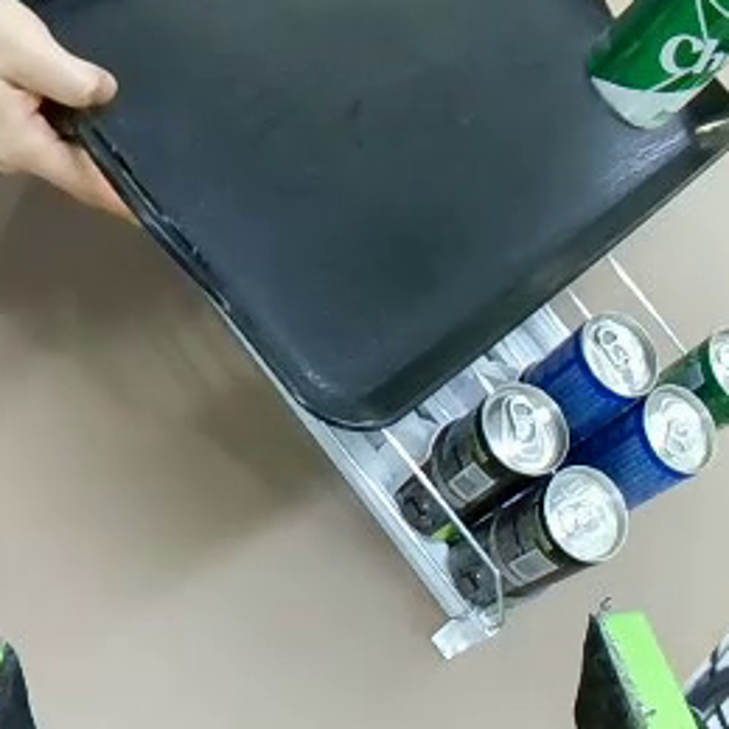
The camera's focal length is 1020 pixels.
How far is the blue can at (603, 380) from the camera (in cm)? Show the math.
Actual span ~ 5.1 cm
Endpoints: (567, 337), (626, 408)
Apparent span = sqrt((626 - 567)**2 + (408 - 337)**2) = 92 px
Depth = focal length * actual span / apparent span = 1020 * 5.1 / 92 = 56.5 cm
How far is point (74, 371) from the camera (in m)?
0.595
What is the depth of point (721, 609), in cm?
65.1
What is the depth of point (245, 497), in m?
0.592
